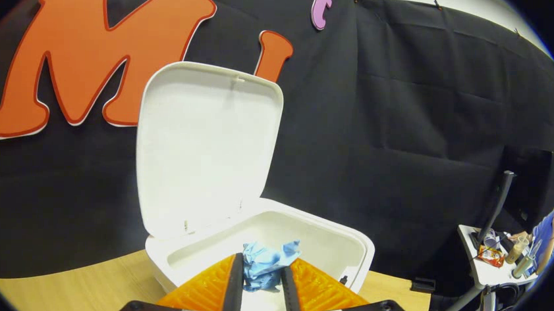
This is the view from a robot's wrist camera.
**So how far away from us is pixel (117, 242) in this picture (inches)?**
It's roughly 13.1 in from the lens.

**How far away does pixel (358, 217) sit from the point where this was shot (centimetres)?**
Roughly 86.7 cm from the viewpoint.

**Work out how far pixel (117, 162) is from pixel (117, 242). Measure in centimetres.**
It's about 22.1 cm.

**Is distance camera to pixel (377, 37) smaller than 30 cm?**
No

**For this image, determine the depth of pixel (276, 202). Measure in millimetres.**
Looks like 321 mm.

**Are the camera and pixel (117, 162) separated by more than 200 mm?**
Yes

